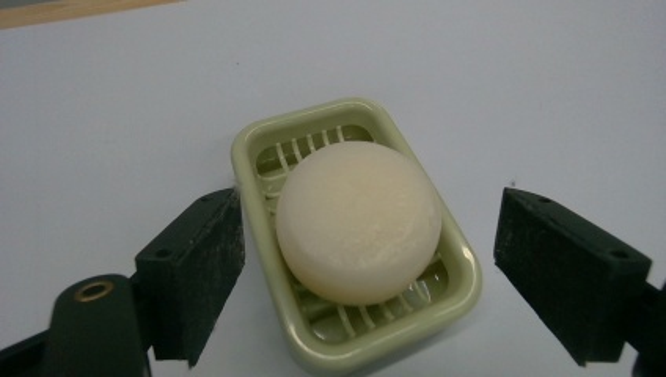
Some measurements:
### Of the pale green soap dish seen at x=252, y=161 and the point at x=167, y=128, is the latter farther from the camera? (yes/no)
Yes.

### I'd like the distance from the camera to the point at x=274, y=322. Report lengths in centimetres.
Its depth is about 15.6 cm.

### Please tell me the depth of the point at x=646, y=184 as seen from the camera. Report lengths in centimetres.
It's 20.3 cm away.

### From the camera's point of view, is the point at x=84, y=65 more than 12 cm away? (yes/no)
Yes.

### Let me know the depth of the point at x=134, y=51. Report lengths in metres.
That's 0.245 m.

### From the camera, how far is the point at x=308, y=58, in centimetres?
That's 24.7 cm.

